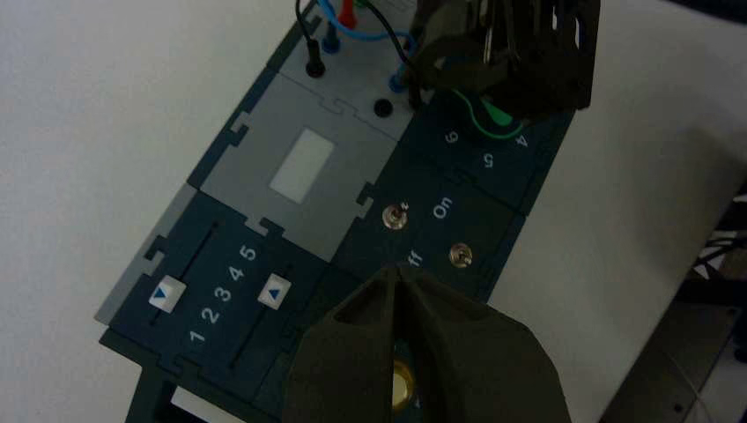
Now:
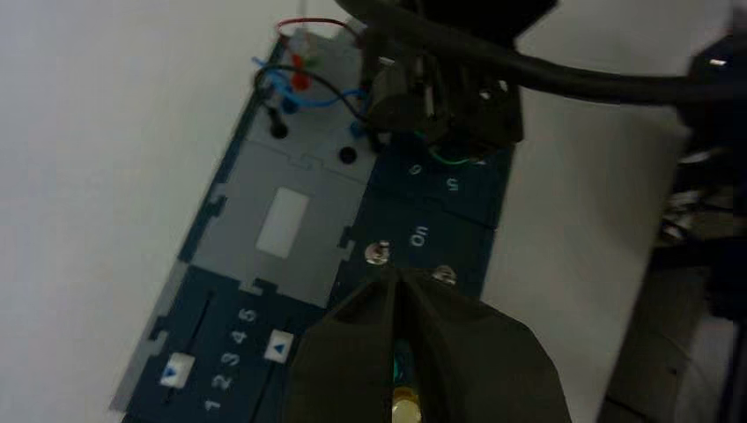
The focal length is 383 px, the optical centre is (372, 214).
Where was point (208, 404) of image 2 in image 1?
[192, 335]
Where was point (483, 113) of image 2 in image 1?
[548, 65]
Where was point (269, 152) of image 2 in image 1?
[302, 89]
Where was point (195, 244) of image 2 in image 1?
[208, 170]
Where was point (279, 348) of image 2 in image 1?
[274, 293]
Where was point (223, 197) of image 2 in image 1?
[244, 127]
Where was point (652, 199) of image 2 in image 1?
[700, 223]
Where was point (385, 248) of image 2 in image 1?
[404, 212]
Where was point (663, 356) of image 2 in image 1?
[671, 391]
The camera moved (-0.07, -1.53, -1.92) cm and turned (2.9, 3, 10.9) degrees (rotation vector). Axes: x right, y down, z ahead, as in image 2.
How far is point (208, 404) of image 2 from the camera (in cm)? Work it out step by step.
Match in image 1: (192, 335)
Lens distortion: small
With the camera's turn undone = (192, 335) rotated by (-2.9, -3, -10.9) degrees = (193, 396)
Parallax in x = 193 − 208 = -15 px
Pixels from centre = 193 − 372 = -179 px
Depth = (focal length × move right − pixels from centre × move ahead) / parallax = (383 × (-0.07) − (-179) × (-1.92)) / (-15) = (-26.81 − 343.68) / (-15) = -370.49 / (-15) = 24.7 cm
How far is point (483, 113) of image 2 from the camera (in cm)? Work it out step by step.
Match in image 1: (548, 65)
Lens distortion: small
With the camera's turn undone = (548, 65) rotated by (-2.9, -3, -10.9) degrees = (493, 62)
Parallax in y = 62 − 113 = -51 px
Pixels from centre = 62 − 214 = -152 px
Depth = (focal length × move down − pixels from centre × move ahead) / parallax = (383 × (-1.53) − (-152) × (-1.92)) / (-51) = (-585.99 − 291.84) / (-51) = -877.83 / (-51) = 17.2 cm
